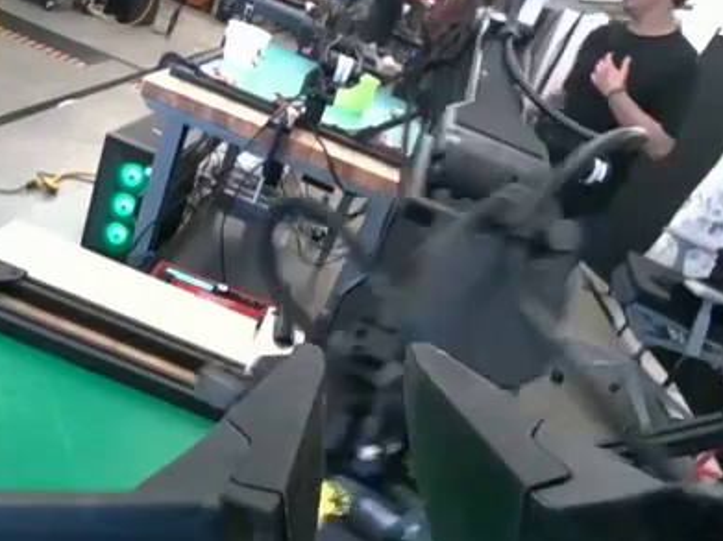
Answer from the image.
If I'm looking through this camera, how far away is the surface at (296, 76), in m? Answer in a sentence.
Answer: The range from the camera to the surface at (296, 76) is 2.051 m.
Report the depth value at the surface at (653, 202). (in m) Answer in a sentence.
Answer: Relative to the camera, the surface at (653, 202) sits at a depth of 3.633 m.
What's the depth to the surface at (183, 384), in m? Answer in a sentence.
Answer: Along the camera's viewing axis, the surface at (183, 384) is 0.544 m out.
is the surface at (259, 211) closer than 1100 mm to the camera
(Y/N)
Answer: N
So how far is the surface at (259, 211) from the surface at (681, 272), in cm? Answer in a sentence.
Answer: The surface at (259, 211) and the surface at (681, 272) sit about 187.2 cm from each other.
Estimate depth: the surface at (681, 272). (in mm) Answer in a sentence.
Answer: In camera coordinates, the surface at (681, 272) has a depth of 2720 mm.
